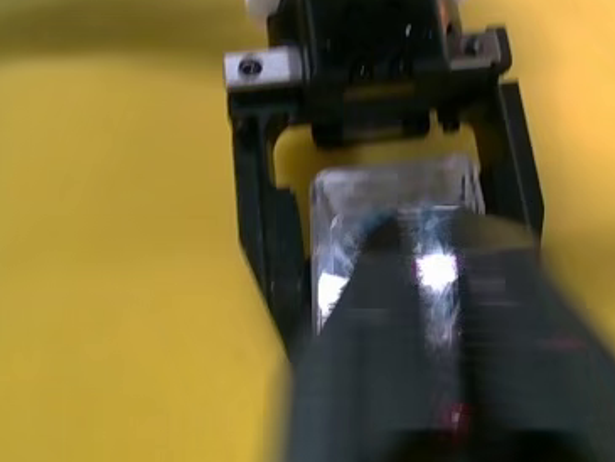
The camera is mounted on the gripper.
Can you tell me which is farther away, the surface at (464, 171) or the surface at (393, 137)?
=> The surface at (393, 137).
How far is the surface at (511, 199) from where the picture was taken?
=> 16.9 centimetres.
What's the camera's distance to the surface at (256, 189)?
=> 17.3 centimetres.
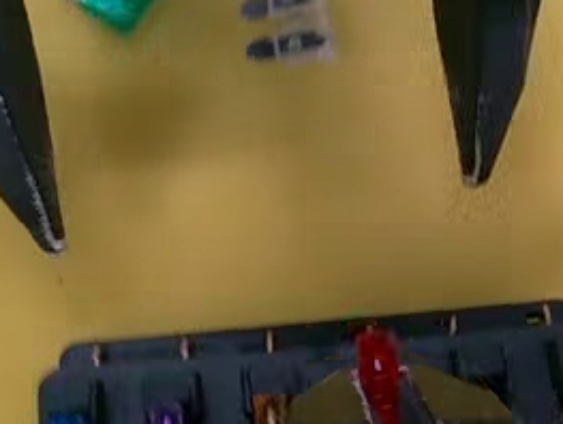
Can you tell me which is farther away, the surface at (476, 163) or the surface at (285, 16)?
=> The surface at (285, 16).
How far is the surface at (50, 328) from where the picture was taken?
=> 15.7 centimetres.
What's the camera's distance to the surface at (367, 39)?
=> 17.6 centimetres.
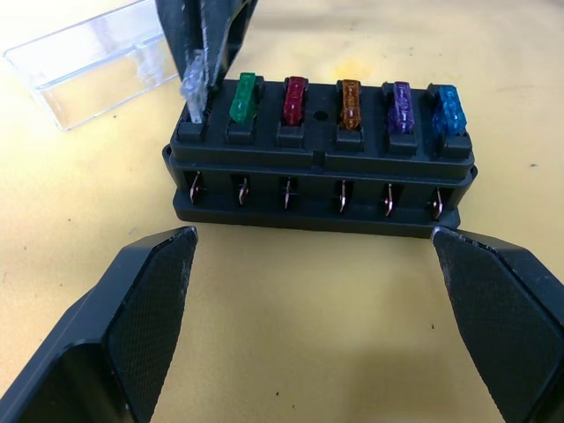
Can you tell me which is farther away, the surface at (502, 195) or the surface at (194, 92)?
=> The surface at (502, 195).
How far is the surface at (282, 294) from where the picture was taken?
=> 11.0 centimetres.
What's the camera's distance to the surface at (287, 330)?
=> 10.2 centimetres.
